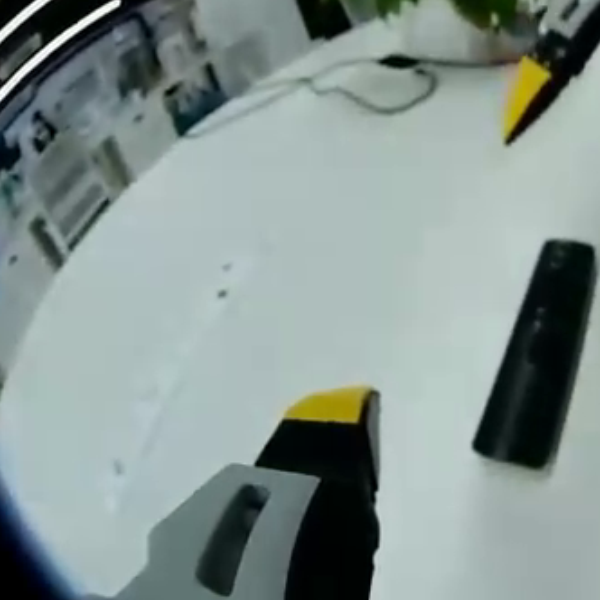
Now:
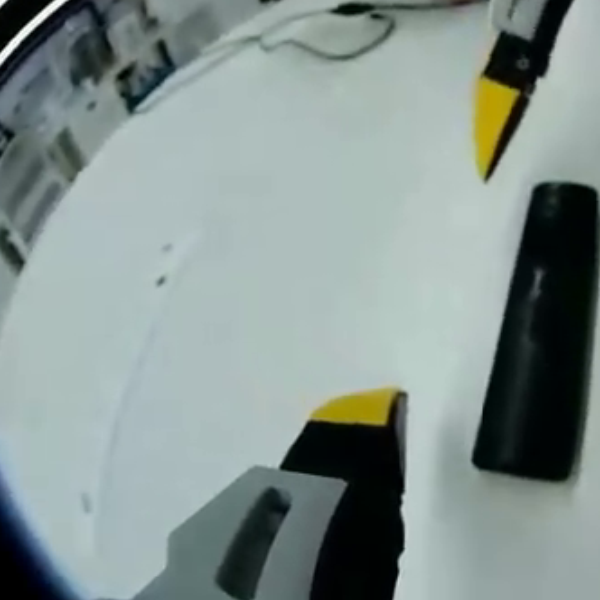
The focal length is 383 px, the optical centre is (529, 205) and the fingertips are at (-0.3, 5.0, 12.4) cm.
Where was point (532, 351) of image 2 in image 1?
[529, 369]
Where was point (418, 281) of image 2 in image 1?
[448, 308]
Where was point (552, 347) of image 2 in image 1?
[545, 365]
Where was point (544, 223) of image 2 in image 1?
[550, 271]
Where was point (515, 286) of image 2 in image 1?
[522, 319]
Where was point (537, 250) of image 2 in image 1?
[541, 292]
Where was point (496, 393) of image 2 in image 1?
[498, 397]
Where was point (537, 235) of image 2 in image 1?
[543, 280]
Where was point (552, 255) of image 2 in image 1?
[552, 297]
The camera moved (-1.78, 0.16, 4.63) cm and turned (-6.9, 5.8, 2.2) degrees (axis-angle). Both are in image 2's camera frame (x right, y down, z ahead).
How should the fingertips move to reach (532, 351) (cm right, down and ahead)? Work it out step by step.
Match in image 1: (529, 369)
Lens distortion: small
Corrected for the turn = (529, 369) rotated by (6.9, -5.8, -2.2) degrees = (496, 318)
Shift in x = 496 - 532 = -36 px
Pixels from centre = 496 - 529 = -33 px
Depth = (focal length * move right - pixels from centre * move ahead) / shift = (383 * (-1.78) - (-33) * 4.63) / (-36) = (-681.74 - (-152.79)) / (-36) = -528.95 / (-36) = 14.7 cm
Right of the camera ~ 0.1 cm
Down from the camera ~ 5.9 cm
Offset = (right, down, depth) - fingertips = (0.1, 5.9, 14.7) - (-0.3, 5.0, 12.4) = (0.4, 0.9, 2.3) cm
Would closing now pinch that exact spot? no
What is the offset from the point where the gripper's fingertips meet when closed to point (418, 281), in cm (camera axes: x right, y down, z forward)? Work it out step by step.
Match in image 1: (448, 308)
Lens distortion: too large to triangulate
Depth by eye ~ 19.0 cm
Right of the camera ~ -5.8 cm
Down from the camera ~ 3.9 cm
Offset = (right, down, depth) - fingertips = (-5.8, 3.9, 19.0) - (-0.3, 5.0, 12.4) = (-5.5, -1.1, 6.6) cm
Would closing now pinch that exact spot? no
